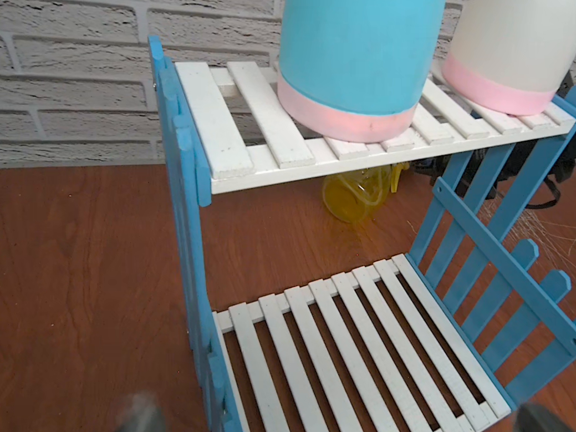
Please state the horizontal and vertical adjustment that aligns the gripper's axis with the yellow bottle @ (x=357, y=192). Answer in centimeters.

Right: 2.0 cm / down: 13.2 cm

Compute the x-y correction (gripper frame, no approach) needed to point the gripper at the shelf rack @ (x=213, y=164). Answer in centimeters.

Left: 5.8 cm / up: 3.0 cm

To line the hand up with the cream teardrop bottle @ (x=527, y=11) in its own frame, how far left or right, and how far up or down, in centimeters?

Right: 11.3 cm / up: 8.6 cm

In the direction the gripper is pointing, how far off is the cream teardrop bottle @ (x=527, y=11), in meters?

0.193 m

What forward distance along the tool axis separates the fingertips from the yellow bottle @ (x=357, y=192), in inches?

16.6 in

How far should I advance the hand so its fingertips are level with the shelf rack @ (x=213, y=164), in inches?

3.7 in

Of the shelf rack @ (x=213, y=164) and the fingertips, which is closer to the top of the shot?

The shelf rack @ (x=213, y=164)

